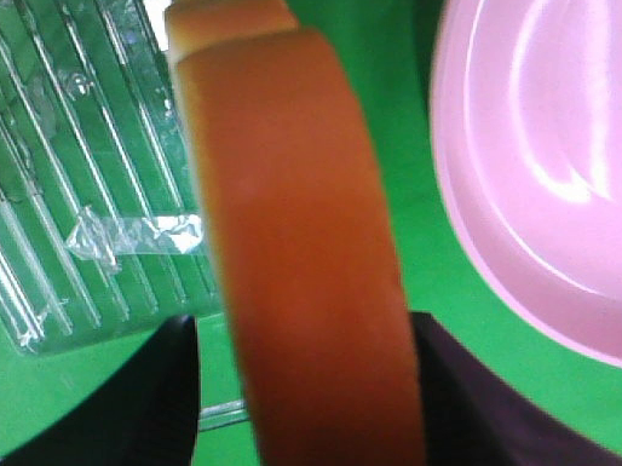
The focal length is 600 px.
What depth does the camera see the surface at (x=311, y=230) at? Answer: Its depth is about 6.6 cm.
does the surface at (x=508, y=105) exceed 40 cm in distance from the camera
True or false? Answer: false
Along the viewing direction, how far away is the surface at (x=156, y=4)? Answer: It's about 17.3 cm away.
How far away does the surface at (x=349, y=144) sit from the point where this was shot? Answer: I'd estimate 6.7 cm.
